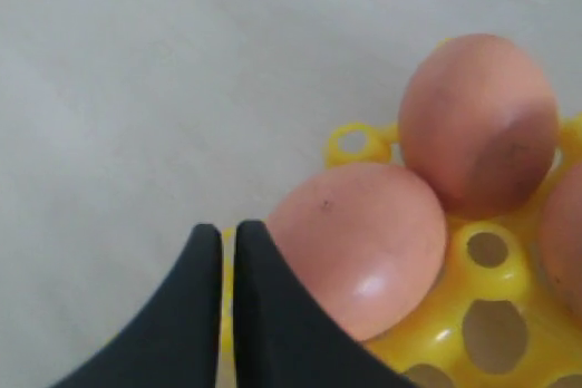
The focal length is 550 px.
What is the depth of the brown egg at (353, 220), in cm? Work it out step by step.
Real size ≈ 3.8 cm
Endpoints: (317, 175), (419, 302)
Size in pixels = √((419 - 317)² + (302 - 175)²) = 163 px
Depth = focal length · real size / size in pixels = 550 · 3.8 / 163 = 12.8 cm
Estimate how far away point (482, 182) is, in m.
0.139
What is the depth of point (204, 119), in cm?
24.9
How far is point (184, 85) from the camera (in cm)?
26.3
